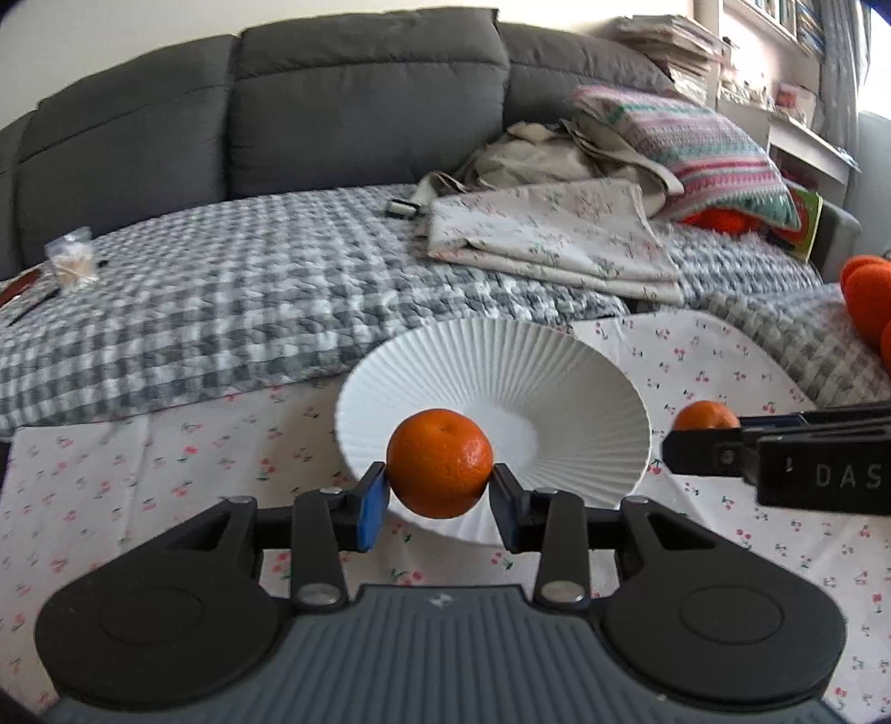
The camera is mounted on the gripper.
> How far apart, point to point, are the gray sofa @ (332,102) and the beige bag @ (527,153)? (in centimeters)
About 38.7 centimeters.
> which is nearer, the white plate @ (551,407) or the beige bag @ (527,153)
The white plate.
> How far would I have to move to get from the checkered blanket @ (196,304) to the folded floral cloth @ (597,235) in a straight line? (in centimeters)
About 47.6 centimeters.
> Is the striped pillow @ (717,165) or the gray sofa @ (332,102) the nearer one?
The striped pillow.
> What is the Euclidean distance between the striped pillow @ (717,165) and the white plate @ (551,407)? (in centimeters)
About 53.9 centimeters.
